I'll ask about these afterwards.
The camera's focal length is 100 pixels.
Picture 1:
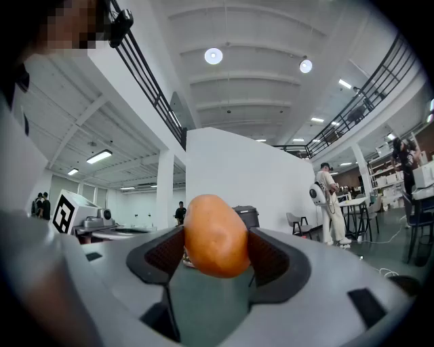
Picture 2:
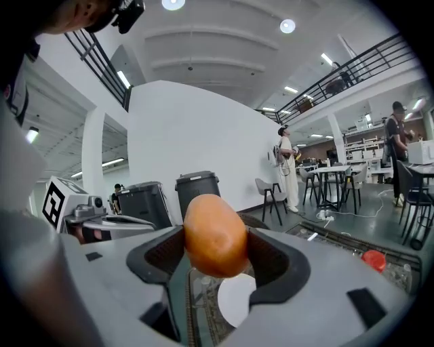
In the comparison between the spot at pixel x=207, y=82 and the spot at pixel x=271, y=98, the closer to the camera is the spot at pixel x=207, y=82.
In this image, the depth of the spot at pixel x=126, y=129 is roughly 1.57 metres.
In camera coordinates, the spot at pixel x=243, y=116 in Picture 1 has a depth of 5.42 metres.
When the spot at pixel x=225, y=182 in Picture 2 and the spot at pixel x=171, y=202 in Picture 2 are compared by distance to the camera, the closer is the spot at pixel x=171, y=202 in Picture 2.
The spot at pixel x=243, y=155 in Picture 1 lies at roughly 2.69 metres from the camera.
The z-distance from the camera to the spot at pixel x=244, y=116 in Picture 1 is 5.35 metres.
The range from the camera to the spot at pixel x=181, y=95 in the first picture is 2.93 metres.
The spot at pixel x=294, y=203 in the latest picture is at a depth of 1.74 metres.
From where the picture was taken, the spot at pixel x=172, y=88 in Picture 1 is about 2.53 metres away.
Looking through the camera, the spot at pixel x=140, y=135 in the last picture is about 1.65 metres away.
